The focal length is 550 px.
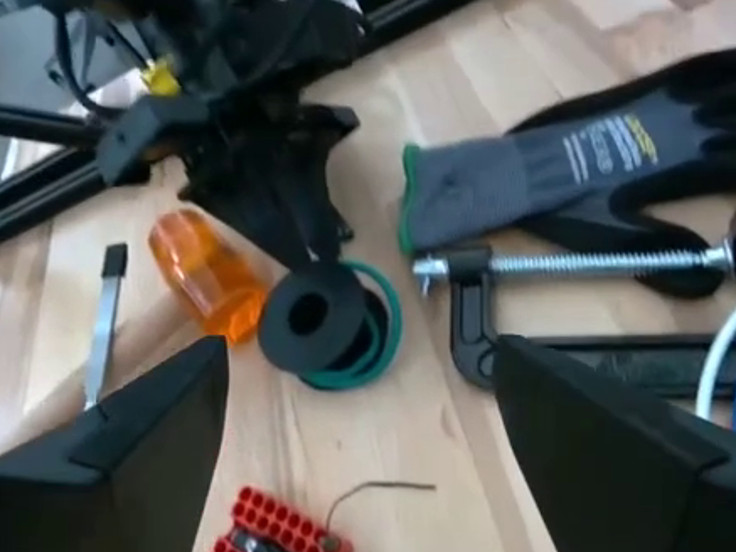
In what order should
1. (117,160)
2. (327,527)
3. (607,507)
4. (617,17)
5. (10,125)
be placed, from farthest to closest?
1. (10,125)
2. (617,17)
3. (327,527)
4. (117,160)
5. (607,507)

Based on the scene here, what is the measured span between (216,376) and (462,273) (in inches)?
8.89

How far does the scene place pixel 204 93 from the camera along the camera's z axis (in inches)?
10.59

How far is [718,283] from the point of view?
0.876 feet

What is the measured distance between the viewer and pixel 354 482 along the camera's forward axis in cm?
28.3

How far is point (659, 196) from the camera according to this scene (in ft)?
0.966

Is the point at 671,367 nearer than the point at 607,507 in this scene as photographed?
No

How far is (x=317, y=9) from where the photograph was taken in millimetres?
272

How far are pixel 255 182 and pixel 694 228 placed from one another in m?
0.224

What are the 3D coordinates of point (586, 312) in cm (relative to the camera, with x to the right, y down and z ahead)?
(10.9, 1.8, 28.7)

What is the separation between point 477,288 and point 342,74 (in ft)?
0.825

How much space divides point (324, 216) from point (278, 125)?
57 mm

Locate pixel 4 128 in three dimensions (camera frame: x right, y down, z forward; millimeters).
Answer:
(-312, -126, 432)

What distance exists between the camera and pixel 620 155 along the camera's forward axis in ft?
1.001

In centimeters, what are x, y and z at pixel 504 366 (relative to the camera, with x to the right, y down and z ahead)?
(2.5, 1.7, 10.7)

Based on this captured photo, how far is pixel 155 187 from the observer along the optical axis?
47.4 centimetres

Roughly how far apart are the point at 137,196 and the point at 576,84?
366 mm

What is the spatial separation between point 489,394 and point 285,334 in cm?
11.2

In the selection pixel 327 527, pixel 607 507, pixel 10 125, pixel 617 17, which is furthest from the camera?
pixel 10 125

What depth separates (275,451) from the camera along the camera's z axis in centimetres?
30.5

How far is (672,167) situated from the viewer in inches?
11.49
